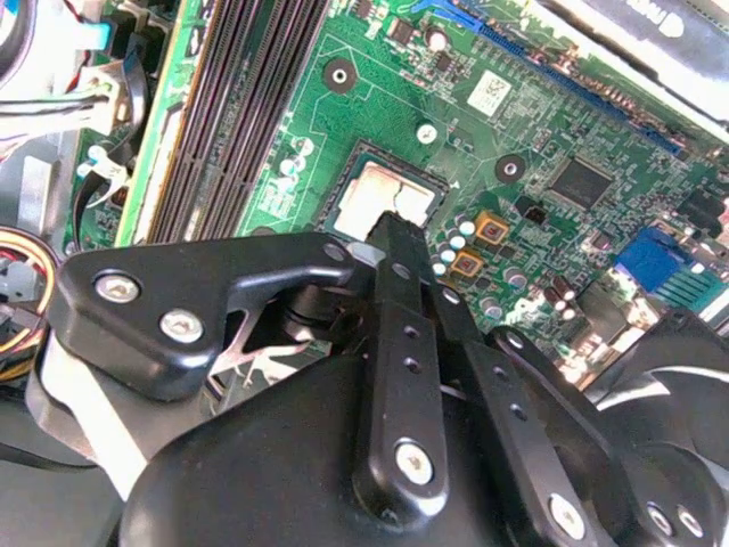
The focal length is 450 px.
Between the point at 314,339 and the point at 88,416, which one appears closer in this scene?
the point at 88,416

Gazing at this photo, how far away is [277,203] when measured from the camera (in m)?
0.191

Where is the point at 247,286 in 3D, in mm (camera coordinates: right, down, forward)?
(-23, 3, 90)

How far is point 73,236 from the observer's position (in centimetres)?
18.1

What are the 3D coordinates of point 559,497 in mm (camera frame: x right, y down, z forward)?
(31, 35, 70)

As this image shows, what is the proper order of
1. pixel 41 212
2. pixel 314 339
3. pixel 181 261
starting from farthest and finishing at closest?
1. pixel 41 212
2. pixel 314 339
3. pixel 181 261

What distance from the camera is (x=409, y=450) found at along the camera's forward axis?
0.065 metres

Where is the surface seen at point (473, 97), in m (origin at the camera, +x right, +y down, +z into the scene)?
(0.041, -0.065, 0.168)

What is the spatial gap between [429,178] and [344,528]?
5.73 inches

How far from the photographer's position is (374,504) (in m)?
0.060

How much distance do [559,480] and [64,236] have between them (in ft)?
0.739

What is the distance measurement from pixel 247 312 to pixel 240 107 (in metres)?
0.099

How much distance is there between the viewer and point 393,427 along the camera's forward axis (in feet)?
0.220

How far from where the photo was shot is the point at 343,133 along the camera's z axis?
0.175m

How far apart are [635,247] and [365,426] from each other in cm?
17.7

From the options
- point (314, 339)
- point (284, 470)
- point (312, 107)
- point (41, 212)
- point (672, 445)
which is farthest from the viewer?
point (41, 212)

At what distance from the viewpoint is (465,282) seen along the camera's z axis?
21.1 cm

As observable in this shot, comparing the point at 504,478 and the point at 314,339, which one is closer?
the point at 504,478

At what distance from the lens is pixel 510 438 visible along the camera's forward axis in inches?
3.02

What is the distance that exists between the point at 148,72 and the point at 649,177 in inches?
7.53

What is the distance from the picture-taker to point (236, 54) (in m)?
0.155

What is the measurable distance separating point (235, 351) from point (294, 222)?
105mm

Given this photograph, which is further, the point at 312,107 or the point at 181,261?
the point at 312,107
